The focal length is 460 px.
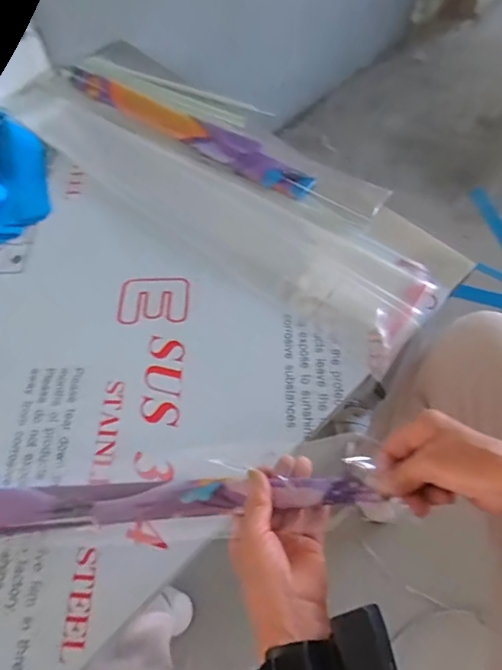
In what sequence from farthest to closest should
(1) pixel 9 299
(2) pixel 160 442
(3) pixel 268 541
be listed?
(1) pixel 9 299 > (2) pixel 160 442 > (3) pixel 268 541

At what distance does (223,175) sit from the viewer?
693mm

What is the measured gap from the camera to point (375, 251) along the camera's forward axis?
0.607m

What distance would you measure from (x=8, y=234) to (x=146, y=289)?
23.7 cm

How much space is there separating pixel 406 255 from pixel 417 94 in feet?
3.208

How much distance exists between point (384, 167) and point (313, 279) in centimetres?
89.7

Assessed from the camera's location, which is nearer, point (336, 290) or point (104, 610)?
point (104, 610)

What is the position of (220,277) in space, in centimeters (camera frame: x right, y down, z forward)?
(-4.0, -7.6, 61.6)

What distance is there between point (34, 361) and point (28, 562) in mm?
280

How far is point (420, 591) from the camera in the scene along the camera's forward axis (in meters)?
0.813

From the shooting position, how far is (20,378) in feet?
2.118

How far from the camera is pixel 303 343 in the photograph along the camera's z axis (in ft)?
1.852

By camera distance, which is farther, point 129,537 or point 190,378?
point 190,378

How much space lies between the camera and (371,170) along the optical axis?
1341 millimetres

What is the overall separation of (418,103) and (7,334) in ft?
4.088

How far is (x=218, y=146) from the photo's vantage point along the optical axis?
2.356 feet

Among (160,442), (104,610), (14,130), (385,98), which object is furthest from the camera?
(385,98)

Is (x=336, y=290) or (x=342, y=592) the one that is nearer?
(x=336, y=290)

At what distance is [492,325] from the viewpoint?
51.7 centimetres

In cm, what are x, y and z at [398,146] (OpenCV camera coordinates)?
(42.4, -54.0, 133.4)

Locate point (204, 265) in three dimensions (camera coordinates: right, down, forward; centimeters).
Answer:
(-6.2, -9.4, 62.5)

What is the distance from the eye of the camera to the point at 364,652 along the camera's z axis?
30.7 cm

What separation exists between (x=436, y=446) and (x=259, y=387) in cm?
22.9
